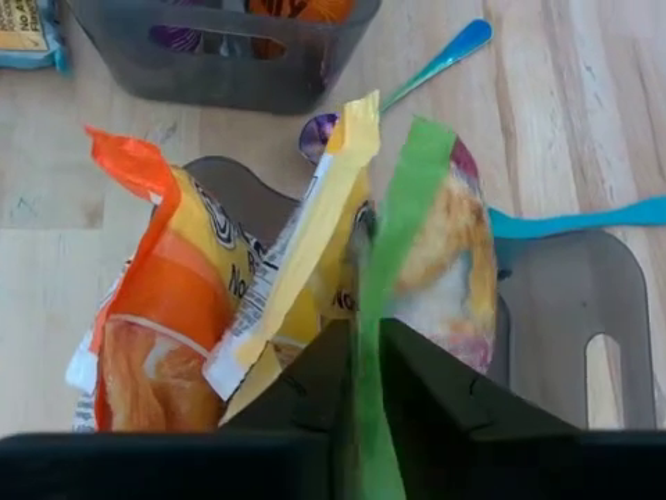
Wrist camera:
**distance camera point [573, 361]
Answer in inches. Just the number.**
10.1

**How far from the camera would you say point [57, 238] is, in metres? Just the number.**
0.213

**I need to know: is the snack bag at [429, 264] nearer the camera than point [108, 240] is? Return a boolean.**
True

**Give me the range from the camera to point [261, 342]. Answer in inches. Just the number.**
3.7

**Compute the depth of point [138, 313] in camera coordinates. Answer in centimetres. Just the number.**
9.3

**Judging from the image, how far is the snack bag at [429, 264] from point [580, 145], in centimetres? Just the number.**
24.1

